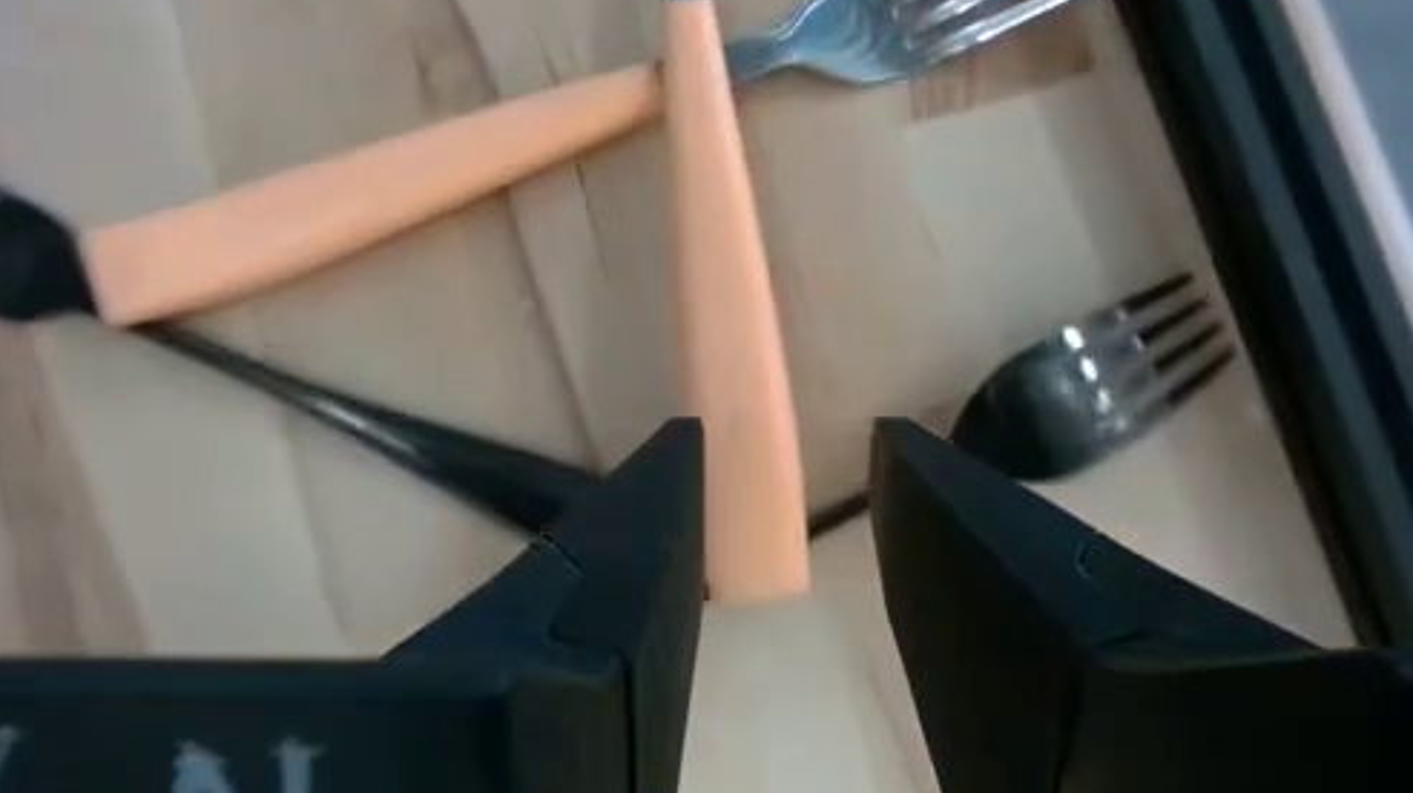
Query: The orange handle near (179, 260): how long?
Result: roughly 109mm
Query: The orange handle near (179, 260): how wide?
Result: roughly 18mm
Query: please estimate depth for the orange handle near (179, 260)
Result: roughly 172mm
